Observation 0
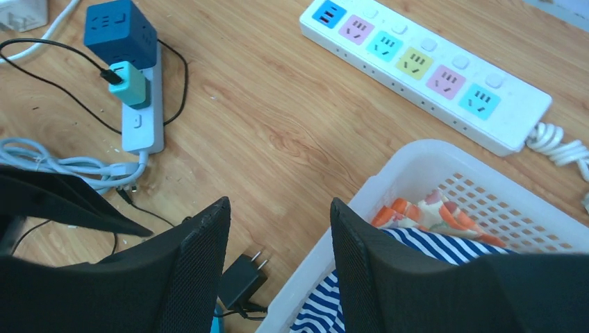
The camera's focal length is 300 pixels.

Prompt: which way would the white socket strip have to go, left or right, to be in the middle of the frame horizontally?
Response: left

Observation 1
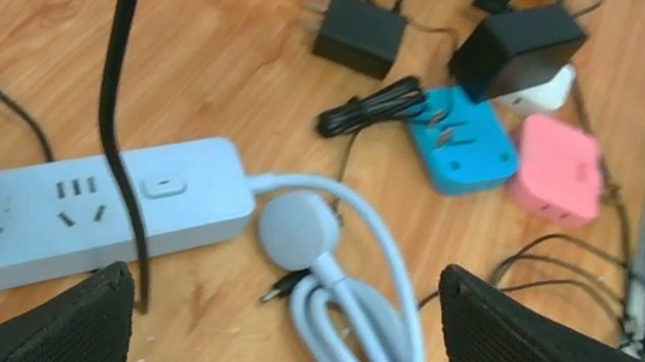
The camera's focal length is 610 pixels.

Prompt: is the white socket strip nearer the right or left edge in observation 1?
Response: left

